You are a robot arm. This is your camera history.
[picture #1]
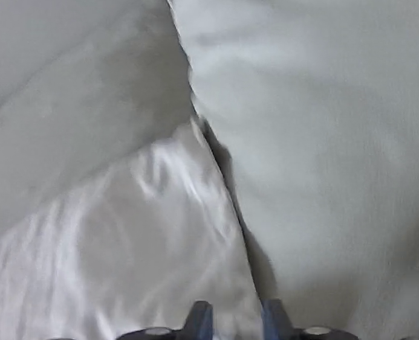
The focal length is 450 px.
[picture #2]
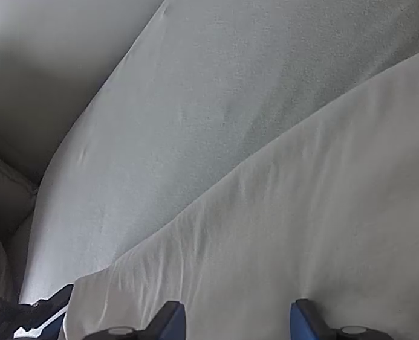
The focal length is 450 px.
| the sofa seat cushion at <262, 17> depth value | 28 cm |
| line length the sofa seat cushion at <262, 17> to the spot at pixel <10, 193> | 72 cm |
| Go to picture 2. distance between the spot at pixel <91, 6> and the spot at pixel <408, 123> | 49 cm |
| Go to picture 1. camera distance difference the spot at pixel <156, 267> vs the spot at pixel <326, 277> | 8 cm |
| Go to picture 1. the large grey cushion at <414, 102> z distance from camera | 18 cm |
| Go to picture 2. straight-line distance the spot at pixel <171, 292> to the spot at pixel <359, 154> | 14 cm |
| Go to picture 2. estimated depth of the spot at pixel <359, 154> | 16 cm |
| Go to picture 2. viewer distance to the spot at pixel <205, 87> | 31 cm |
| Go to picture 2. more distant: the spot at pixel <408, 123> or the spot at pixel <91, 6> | The spot at pixel <91, 6> |
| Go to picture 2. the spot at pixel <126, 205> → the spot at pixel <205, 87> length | 13 cm |
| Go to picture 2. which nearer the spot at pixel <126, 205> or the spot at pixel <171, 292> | The spot at pixel <171, 292> |
